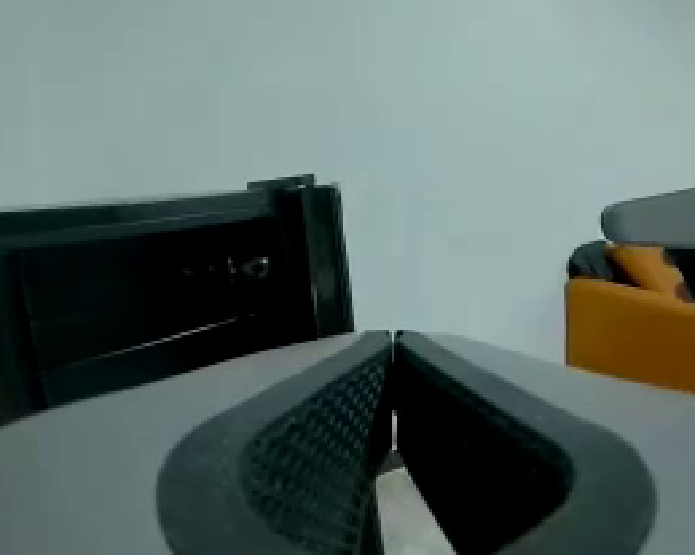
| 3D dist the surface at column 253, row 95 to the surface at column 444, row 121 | 62.3 cm |
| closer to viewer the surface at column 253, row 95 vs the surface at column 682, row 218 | the surface at column 682, row 218 |
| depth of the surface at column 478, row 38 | 118.8 cm |
